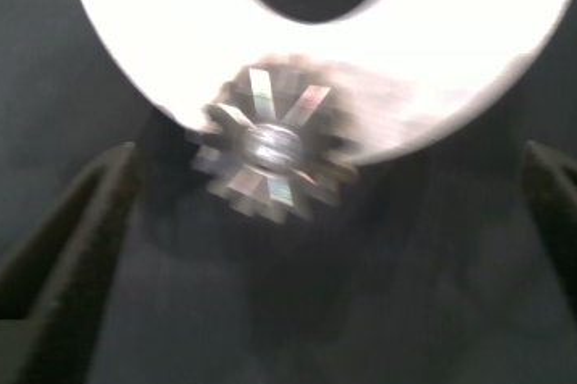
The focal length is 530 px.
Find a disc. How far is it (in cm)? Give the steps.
Location: (466, 37)
Edges: (94, 28), (555, 28)
Span in pixels = 555 - 94 = 461 px
True span ~ 13.0 cm
Distance from the camera = focal length * true span / span in pixels = 530 * 13.0 / 461 = 14.9 cm
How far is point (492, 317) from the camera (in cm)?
19.1
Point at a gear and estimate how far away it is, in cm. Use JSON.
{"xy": [274, 147], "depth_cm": 12.6}
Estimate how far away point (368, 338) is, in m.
0.20
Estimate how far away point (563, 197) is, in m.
0.10
